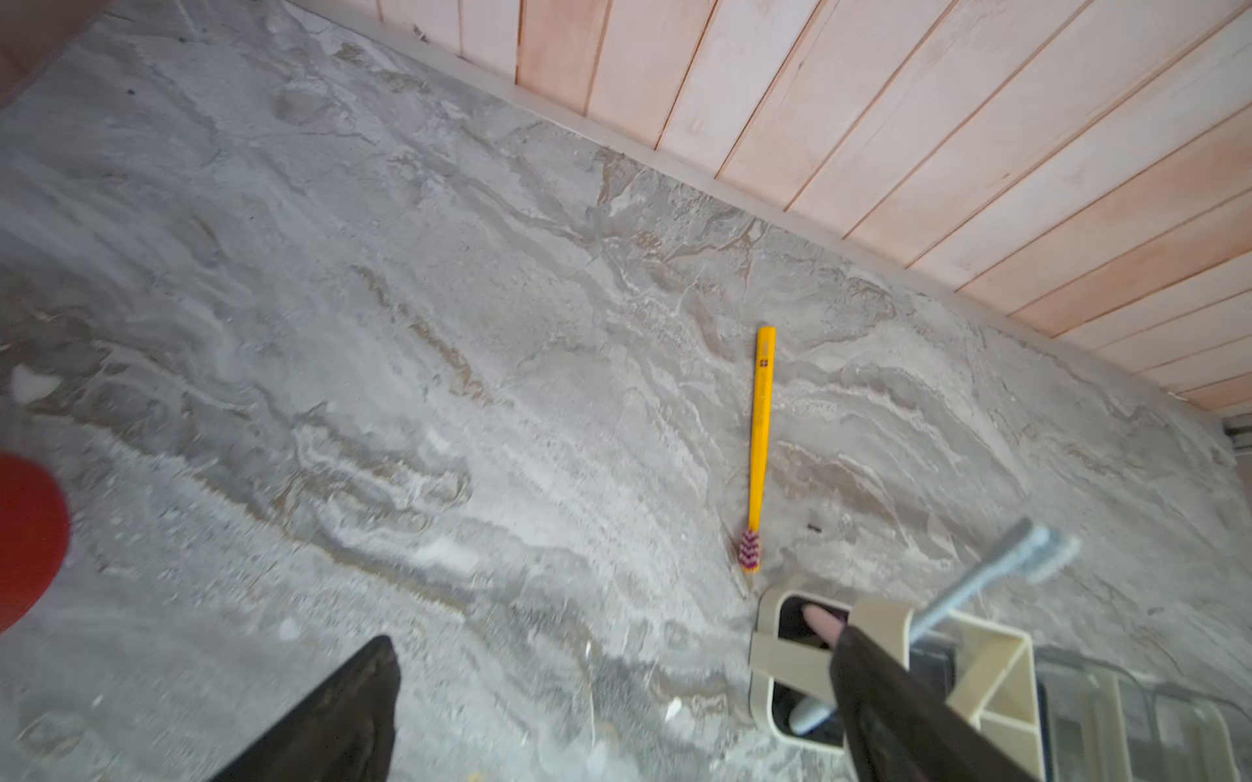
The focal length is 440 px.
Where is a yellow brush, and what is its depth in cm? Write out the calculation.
Position in the image: (750, 547)
Edge pixels: (748, 573), (765, 326)
Span in the image = √((765 − 748)² + (573 − 326)²) = 248 px
Real span ≈ 17.3 cm
Depth = focal length × real span ÷ span in the image = 440 × 17.3 ÷ 248 = 30.7 cm
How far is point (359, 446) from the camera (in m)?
0.257
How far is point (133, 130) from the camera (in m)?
0.275
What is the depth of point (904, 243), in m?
0.424
